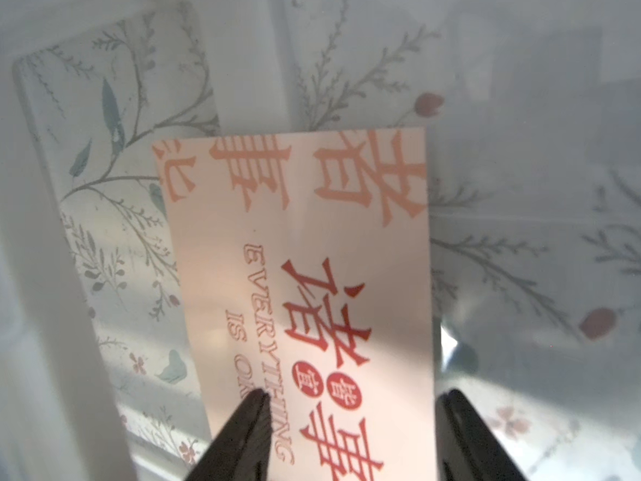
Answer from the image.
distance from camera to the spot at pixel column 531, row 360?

The spot at pixel column 531, row 360 sits about 9.1 centimetres away.

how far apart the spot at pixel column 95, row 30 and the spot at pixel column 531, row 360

I get 17.5 centimetres.

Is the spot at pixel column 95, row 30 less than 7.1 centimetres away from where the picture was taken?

No.

